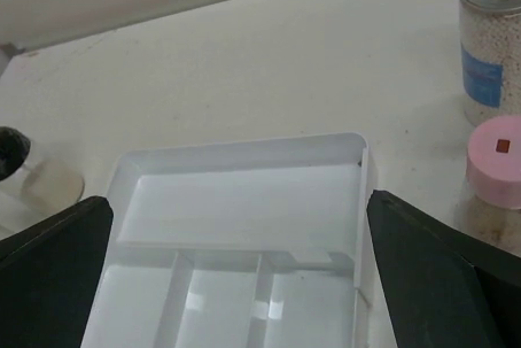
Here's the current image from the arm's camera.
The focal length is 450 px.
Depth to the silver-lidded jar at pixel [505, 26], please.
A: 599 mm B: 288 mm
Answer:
B: 288 mm
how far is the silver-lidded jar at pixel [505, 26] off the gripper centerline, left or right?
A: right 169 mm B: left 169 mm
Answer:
A: right 169 mm
